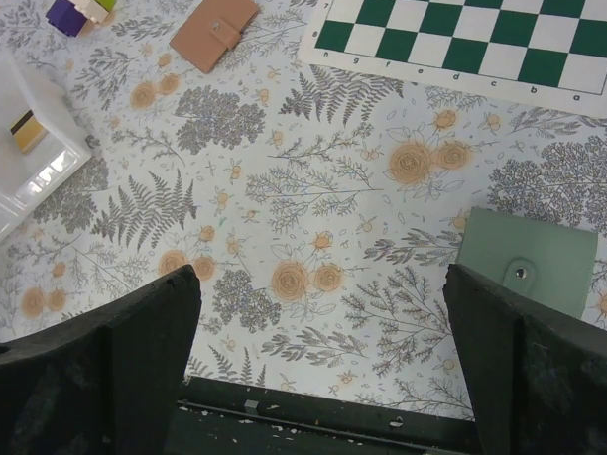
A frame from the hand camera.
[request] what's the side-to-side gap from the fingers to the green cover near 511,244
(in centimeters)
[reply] right by 16.2 cm
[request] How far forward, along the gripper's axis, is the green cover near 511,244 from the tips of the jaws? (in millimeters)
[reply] 141 mm
